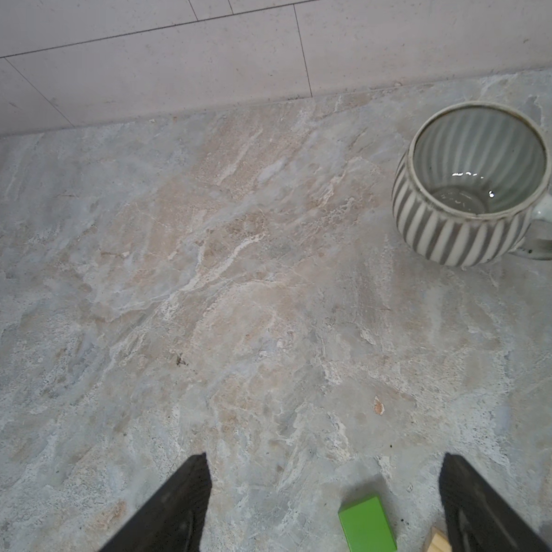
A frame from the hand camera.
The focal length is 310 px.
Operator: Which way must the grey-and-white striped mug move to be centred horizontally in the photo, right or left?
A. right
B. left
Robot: B
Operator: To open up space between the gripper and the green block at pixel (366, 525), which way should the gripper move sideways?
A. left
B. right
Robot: A
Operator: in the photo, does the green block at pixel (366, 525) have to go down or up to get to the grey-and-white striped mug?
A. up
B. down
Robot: A
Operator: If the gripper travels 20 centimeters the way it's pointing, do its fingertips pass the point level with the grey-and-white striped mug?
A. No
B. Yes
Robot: B
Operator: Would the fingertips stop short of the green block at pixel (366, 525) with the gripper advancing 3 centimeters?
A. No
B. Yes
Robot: B
